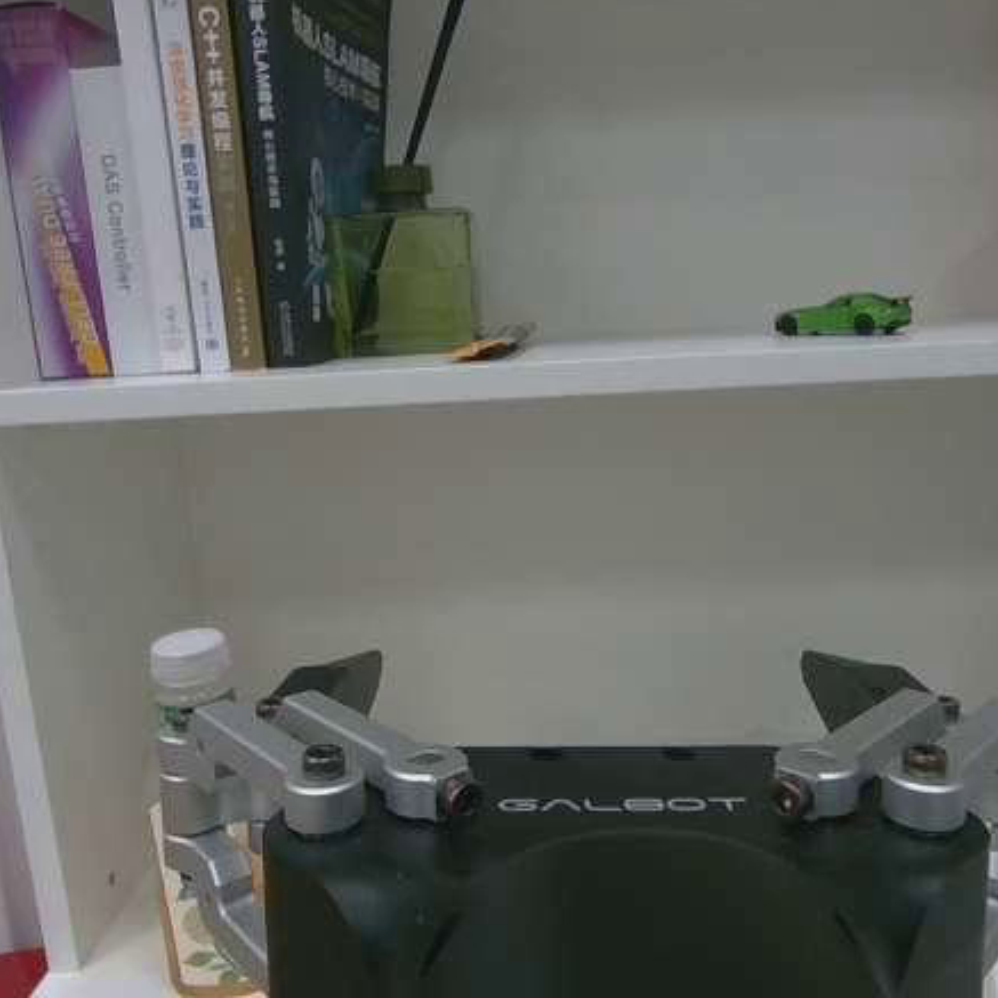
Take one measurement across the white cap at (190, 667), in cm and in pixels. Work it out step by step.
Real size ≈ 4.0 cm
Opposite edges: (151, 667), (229, 667)
Size in the image = 229 − 151 = 78 px
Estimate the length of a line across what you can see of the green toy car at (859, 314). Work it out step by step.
Real size ≈ 7.4 cm
Opposite edges: (784, 314), (912, 314)
Size in the image = 912 − 784 = 128 px
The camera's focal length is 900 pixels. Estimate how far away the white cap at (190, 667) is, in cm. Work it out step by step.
Distance = focal length × real size ÷ size in the image = 900 × 4.0 ÷ 78 = 46.2 cm
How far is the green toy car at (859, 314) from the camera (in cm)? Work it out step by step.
Distance = focal length × real size ÷ size in the image = 900 × 7.4 ÷ 128 = 52.0 cm
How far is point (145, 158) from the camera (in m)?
0.49
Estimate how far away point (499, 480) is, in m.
0.72
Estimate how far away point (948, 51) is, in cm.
65.7
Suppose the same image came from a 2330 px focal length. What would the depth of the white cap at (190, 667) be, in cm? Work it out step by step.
Distance = focal length × real size ÷ size in the image = 2330 × 4.0 ÷ 78 = 119.5 cm
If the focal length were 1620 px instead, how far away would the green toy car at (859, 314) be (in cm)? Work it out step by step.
Distance = focal length × real size ÷ size in the image = 1620 × 7.4 ÷ 128 = 93.7 cm
